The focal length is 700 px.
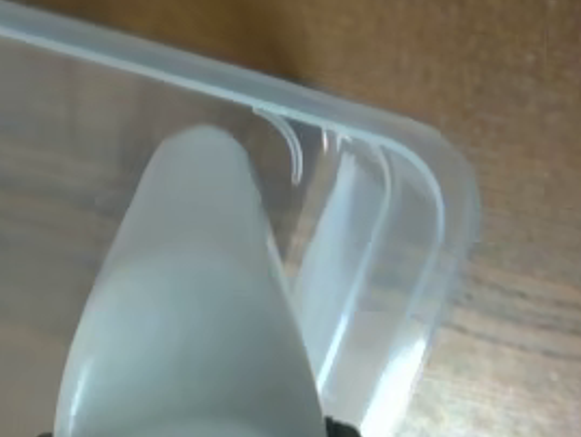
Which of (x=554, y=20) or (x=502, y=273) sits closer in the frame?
(x=554, y=20)

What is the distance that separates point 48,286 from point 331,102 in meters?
0.122

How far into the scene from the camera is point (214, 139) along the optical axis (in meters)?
0.238

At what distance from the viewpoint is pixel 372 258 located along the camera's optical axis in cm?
26.5

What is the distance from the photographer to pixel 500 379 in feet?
0.938

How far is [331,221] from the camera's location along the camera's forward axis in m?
0.258

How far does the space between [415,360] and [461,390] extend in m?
0.022

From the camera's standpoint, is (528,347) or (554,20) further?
(528,347)

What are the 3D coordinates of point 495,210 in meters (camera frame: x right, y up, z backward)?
(0.070, 0.003, -0.264)

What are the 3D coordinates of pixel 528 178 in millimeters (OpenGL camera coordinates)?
(80, 14, -262)

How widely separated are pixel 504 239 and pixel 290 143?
0.085 m

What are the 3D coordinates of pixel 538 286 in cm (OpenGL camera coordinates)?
(8.8, -2.5, -27.6)

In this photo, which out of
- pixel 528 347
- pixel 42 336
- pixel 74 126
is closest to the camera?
pixel 74 126

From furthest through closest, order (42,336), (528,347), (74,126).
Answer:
(528,347), (42,336), (74,126)

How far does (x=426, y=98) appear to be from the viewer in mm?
249

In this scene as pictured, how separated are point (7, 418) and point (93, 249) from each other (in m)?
0.082

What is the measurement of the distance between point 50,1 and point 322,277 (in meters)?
0.137

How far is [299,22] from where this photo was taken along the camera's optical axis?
9.28 inches

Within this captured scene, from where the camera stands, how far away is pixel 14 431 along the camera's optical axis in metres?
0.269

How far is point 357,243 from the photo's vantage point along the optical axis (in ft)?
0.861

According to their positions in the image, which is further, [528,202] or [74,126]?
[528,202]

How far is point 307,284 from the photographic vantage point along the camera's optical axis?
0.867 ft
